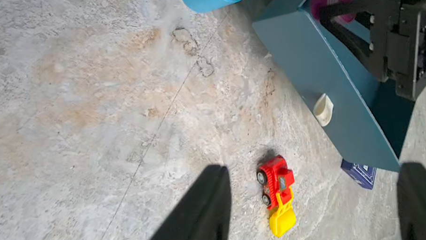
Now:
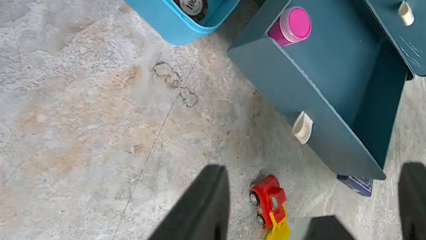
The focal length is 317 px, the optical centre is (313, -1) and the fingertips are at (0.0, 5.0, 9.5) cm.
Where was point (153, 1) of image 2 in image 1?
out of view
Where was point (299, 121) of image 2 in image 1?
[321, 103]
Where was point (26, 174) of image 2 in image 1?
[40, 124]
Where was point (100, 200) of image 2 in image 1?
[111, 160]
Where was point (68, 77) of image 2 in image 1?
[88, 30]
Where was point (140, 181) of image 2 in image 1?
[152, 145]
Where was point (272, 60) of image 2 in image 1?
[303, 36]
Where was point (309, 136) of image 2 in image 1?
[329, 119]
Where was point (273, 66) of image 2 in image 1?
[302, 43]
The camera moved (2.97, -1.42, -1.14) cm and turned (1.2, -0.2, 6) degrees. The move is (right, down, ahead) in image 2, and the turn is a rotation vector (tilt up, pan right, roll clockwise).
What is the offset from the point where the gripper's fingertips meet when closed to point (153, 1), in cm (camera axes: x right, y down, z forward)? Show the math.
Match in image 1: out of view, so can't triangulate
Estimated depth: about 29.0 cm
Right of the camera = (x - centre x) * depth / focal length = (153 - 313) * 29.0 / 317 = -14.6 cm
Down from the camera = (y - centre y) * depth / focal length = (1 - (-1)) * 29.0 / 317 = 0.2 cm
From the fingertips = (right, down, depth) - fingertips = (-14.6, 0.2, 29.0) - (0.0, 5.0, 9.5) = (-14.6, -4.8, 19.5) cm
Would closing now pinch that exact spot? no
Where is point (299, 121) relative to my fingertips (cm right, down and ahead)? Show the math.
Match in image 1: (321, 103)
Lens distortion: small
Without the rotation = (321, 103) rotated by (-1.2, 0.2, -6) degrees = (333, 109)
Disparity in x = 333 - 299 = 34 px
Pixels from centre = 333 - 313 = 20 px
Depth = (focal length * move right - pixels from centre * move ahead) / disparity = (317 * 2.97 - 20 * (-1.14)) / 34 = (941.49 - (-22.8)) / 34 = 964.29 / 34 = 28.4 cm
Right of the camera: about -1.2 cm
Down from the camera: about 10.3 cm
From the fingertips = (right, down, depth) - fingertips = (-1.2, 10.3, 28.4) - (0.0, 5.0, 9.5) = (-1.2, 5.3, 18.9) cm
Would closing now pinch that exact spot? no
